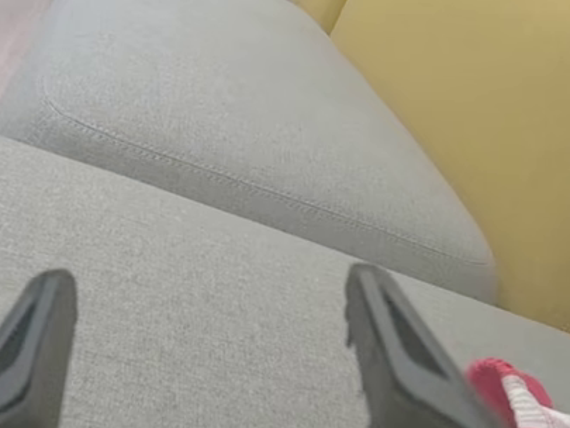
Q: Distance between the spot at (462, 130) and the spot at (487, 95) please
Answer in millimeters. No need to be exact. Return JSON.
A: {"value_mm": 59}
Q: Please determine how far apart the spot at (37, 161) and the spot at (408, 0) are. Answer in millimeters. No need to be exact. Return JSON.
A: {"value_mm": 1060}
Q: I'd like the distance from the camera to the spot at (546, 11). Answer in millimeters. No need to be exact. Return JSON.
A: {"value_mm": 958}
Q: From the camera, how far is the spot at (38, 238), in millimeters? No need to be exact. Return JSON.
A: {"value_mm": 342}
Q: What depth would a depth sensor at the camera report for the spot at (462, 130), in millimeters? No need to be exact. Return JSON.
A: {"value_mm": 1026}
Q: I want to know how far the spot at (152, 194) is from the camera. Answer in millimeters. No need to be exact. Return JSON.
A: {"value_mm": 470}
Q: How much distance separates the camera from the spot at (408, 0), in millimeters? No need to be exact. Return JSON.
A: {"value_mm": 1350}
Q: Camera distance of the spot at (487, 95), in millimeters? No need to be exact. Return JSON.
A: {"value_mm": 1009}
